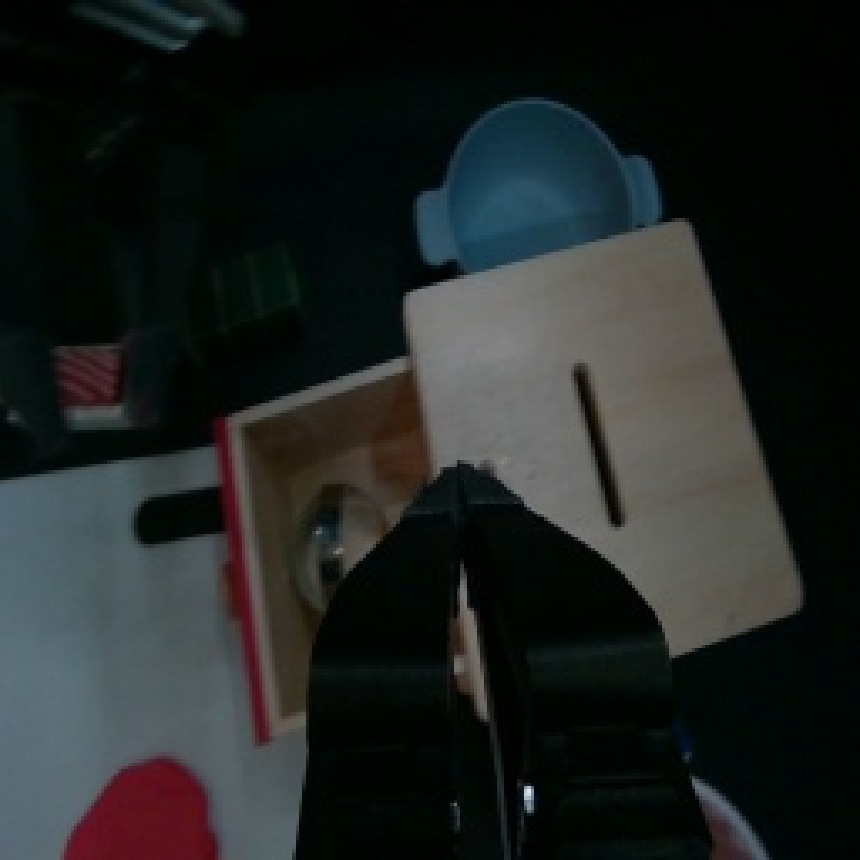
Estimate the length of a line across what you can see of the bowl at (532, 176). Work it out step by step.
Real span ≈ 13.8 cm
Edges: (415, 207), (620, 153)
Span in pixels = √((620 - 415)² + (207 - 153)²) = 212 px
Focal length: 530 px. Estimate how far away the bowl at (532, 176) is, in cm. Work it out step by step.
Depth = focal length × real span / span in pixels = 530 × 13.8 / 212 = 34.5 cm
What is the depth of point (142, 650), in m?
0.313
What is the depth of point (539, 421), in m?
0.239
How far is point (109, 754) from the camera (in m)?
0.300
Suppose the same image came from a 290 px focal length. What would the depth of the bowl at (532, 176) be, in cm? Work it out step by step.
Depth = focal length × real span / span in pixels = 290 × 13.8 / 212 = 18.9 cm
